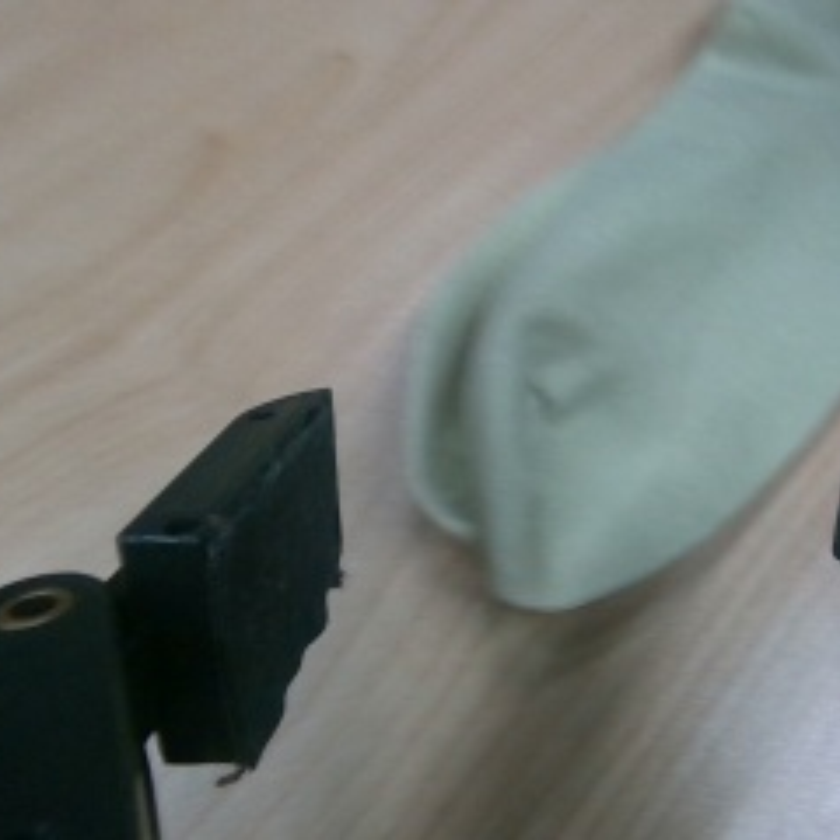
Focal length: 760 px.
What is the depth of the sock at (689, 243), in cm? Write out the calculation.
Physical size ≈ 8.2 cm
Endpoints: (605, 154), (838, 401)
Size in pixels = √((838 - 605)² + (401 - 154)²) = 340 px
Depth = focal length · physical size / size in pixels = 760 · 8.2 / 340 = 18.3 cm
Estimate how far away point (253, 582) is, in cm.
7.3
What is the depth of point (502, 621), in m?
0.14
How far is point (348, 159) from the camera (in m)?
0.19
